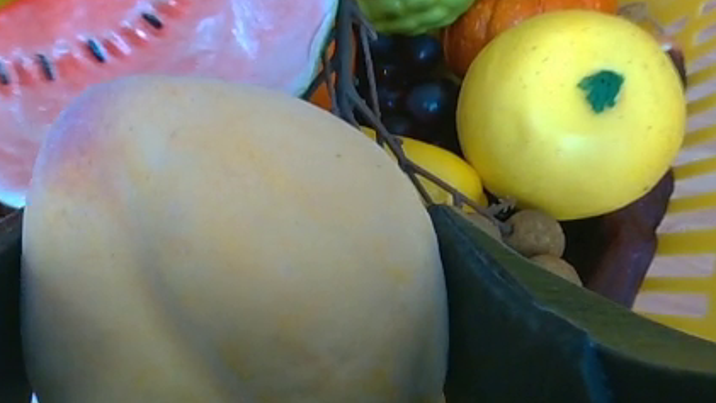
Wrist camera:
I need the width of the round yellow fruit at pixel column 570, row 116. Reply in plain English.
The round yellow fruit at pixel column 570, row 116 is roughly 7.5 cm across.
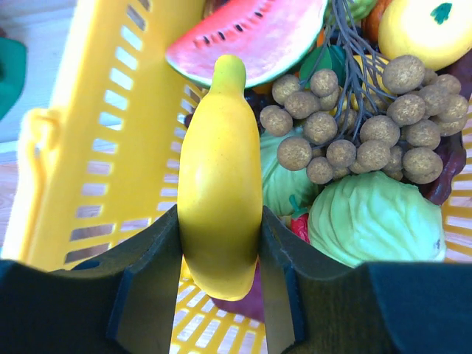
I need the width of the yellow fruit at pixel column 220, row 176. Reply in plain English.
The yellow fruit at pixel column 220, row 176 is roughly 3.4 cm across.
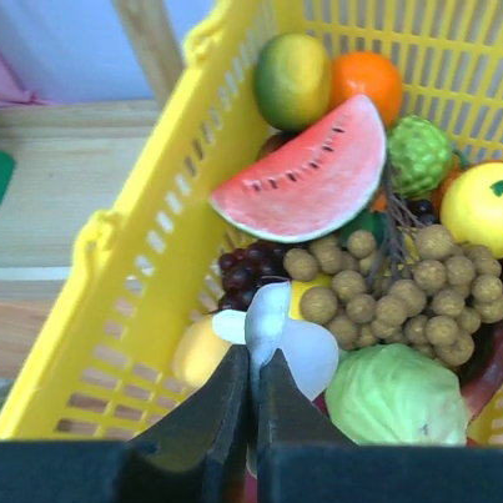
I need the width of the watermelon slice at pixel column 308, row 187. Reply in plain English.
The watermelon slice at pixel column 308, row 187 is roughly 7.7 cm across.
